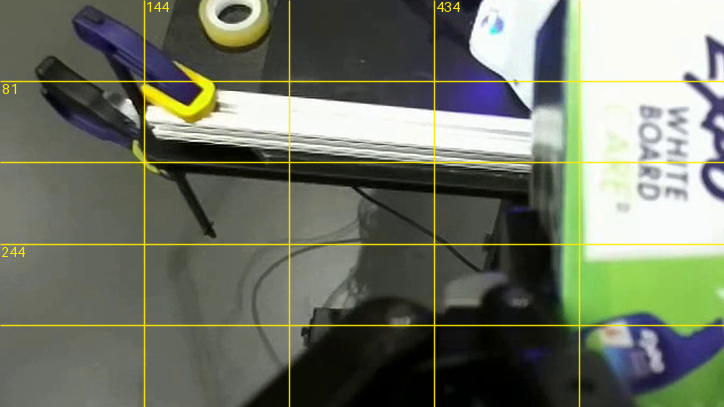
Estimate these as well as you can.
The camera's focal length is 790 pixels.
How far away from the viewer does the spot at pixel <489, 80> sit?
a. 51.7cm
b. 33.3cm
a

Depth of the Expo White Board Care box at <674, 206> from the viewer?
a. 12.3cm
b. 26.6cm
a

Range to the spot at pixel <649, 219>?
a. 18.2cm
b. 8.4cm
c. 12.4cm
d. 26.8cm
c

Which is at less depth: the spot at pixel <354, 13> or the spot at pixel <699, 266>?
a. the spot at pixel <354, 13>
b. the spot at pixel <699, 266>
b

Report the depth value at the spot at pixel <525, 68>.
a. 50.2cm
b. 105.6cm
a

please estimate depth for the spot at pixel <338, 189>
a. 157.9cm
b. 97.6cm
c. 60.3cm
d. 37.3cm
a

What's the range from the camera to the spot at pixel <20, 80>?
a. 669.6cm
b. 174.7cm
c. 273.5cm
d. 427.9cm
b

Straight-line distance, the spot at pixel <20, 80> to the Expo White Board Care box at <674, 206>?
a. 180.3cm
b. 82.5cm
a

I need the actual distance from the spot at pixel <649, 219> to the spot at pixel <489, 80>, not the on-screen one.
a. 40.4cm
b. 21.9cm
a

